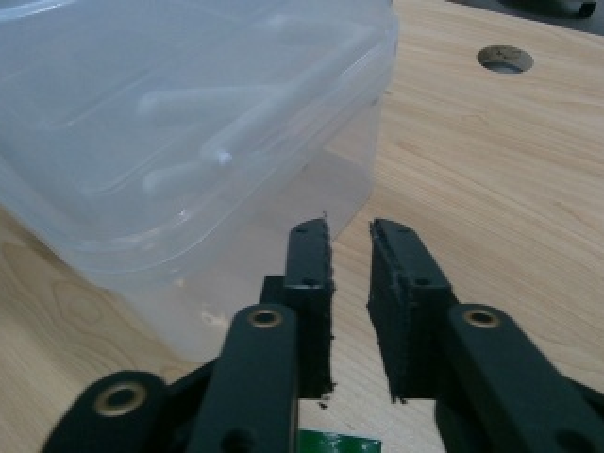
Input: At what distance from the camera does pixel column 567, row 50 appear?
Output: roughly 37.4 centimeters
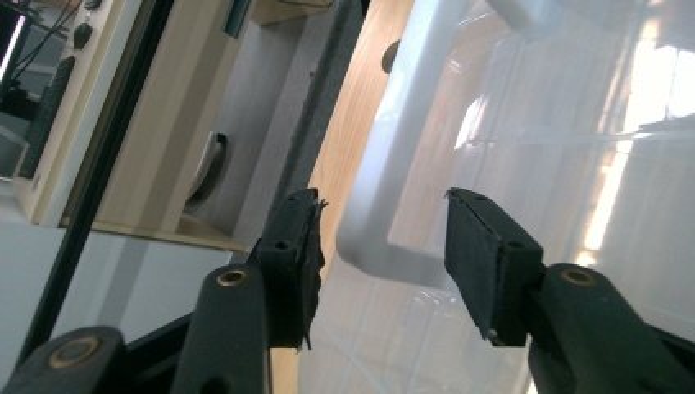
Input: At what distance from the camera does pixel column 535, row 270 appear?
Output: roughly 7.1 centimeters
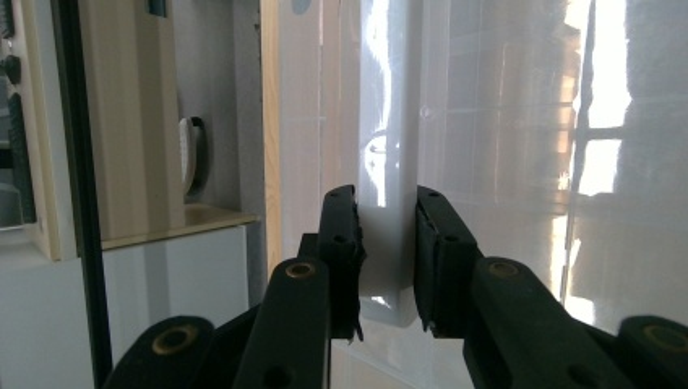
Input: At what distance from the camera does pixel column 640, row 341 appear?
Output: roughly 5.7 centimeters
